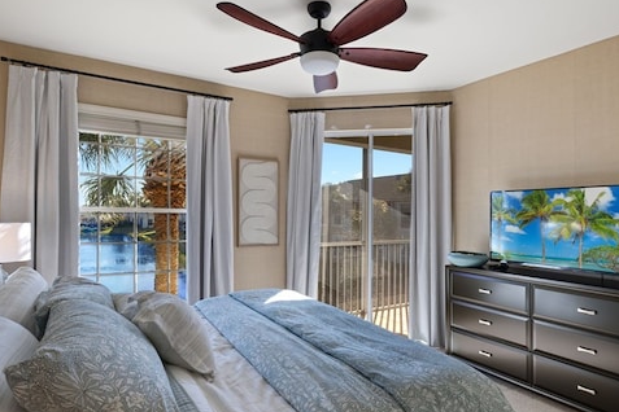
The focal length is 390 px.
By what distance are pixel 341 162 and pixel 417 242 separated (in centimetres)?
123

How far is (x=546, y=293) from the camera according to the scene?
2803 mm

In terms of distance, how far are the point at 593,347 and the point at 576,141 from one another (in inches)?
62.7

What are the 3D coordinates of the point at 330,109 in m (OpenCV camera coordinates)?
(0.23, -1.07, 4.34)

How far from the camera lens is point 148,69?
12.0 ft

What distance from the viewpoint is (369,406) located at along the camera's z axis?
1.27 metres

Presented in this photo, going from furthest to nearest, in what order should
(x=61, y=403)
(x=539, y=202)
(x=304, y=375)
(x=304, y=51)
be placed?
(x=539, y=202)
(x=304, y=51)
(x=304, y=375)
(x=61, y=403)

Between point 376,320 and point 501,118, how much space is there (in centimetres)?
250

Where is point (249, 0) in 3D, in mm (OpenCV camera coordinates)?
(-372, -1284, 2472)

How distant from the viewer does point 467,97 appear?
399 centimetres

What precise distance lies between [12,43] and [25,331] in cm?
283

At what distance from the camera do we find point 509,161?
142 inches

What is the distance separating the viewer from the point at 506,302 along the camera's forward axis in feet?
10.0

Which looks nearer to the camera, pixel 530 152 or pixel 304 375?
pixel 304 375

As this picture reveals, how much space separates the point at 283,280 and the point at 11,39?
3189 mm

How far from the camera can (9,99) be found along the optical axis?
303 cm

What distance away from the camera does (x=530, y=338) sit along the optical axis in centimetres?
290

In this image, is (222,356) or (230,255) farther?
(230,255)

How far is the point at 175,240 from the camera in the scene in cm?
385

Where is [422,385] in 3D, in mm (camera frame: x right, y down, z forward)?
(409, 650, 1383)

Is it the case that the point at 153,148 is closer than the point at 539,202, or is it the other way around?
the point at 539,202

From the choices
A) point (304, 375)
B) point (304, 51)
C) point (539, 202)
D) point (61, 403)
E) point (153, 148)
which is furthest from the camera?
point (153, 148)

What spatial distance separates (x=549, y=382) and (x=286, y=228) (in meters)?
2.74
